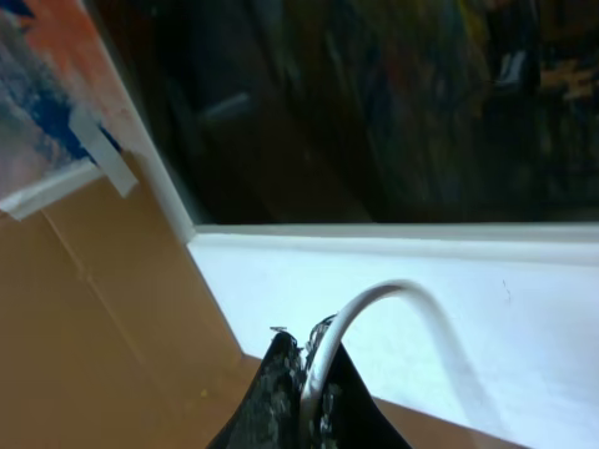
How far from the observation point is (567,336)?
0.496 meters

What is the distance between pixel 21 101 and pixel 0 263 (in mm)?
299

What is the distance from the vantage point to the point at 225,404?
37.43 inches

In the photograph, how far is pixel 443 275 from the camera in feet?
1.854

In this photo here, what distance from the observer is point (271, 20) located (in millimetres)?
967

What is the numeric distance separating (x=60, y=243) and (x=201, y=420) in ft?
1.653

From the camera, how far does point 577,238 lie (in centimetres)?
45.6

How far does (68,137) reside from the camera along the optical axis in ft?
2.594

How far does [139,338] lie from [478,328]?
69.4 centimetres

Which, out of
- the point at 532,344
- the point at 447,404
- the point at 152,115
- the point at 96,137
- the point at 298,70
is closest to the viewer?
the point at 532,344

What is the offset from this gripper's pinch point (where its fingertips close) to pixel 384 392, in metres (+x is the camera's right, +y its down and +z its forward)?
(0.168, 0.294, 0.698)

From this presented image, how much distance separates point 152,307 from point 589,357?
0.808 meters

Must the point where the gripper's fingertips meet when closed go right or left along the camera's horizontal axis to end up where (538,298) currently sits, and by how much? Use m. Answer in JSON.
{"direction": "right", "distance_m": 0.294}

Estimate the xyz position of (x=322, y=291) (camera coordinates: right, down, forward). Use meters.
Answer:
(0.043, 0.123, 0.751)

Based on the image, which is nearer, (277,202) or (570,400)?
(570,400)

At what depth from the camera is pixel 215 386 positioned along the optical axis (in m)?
1.022

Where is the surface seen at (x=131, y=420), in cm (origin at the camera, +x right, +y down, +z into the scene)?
(-36.5, 42.8, 87.6)

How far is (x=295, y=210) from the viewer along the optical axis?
3.000 feet

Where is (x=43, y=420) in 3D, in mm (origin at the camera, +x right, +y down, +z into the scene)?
(-482, 369, 752)

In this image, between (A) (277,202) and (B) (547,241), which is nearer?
(B) (547,241)

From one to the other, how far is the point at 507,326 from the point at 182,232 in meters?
0.717

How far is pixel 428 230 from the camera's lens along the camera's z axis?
0.591m

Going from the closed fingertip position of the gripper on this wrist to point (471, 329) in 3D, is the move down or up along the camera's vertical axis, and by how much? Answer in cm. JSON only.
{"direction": "down", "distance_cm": 11.7}

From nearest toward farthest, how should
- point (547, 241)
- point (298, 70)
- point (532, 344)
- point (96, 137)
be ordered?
point (547, 241)
point (532, 344)
point (96, 137)
point (298, 70)

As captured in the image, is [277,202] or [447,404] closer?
[447,404]

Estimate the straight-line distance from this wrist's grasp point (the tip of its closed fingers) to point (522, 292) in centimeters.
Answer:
49.8

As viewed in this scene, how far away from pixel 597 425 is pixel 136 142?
0.947 meters
